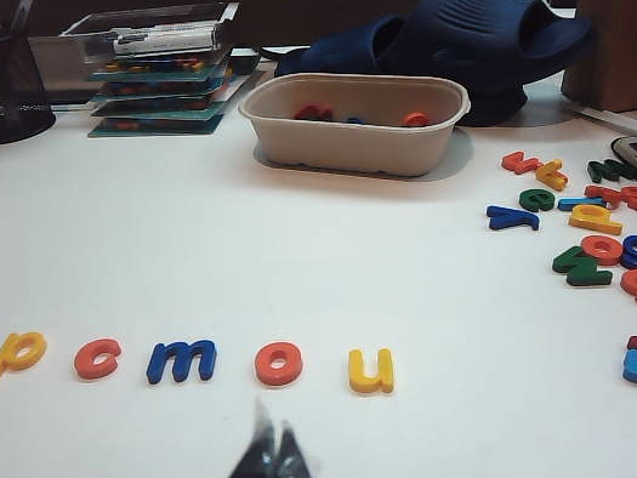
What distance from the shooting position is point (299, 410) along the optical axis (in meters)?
0.263

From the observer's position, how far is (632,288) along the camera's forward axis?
1.012ft

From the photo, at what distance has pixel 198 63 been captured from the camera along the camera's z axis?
57.1cm

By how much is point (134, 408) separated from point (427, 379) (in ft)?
0.471

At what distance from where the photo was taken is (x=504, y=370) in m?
0.273

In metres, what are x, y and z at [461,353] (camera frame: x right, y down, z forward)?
(0.074, 0.059, 0.284)

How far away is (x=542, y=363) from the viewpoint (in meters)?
0.275

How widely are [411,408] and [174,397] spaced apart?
116 millimetres

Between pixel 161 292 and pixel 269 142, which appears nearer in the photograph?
pixel 161 292

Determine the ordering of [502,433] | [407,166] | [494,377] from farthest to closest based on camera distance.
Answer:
[407,166], [494,377], [502,433]

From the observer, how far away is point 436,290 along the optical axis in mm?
326

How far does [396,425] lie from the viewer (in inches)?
9.96

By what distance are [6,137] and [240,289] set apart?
0.367 metres

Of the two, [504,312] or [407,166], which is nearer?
[504,312]

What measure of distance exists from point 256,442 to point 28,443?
0.107m

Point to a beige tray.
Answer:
(351, 123)

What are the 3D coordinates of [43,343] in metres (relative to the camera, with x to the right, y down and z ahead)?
(-0.151, 0.058, 0.309)

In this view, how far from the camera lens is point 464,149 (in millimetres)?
472
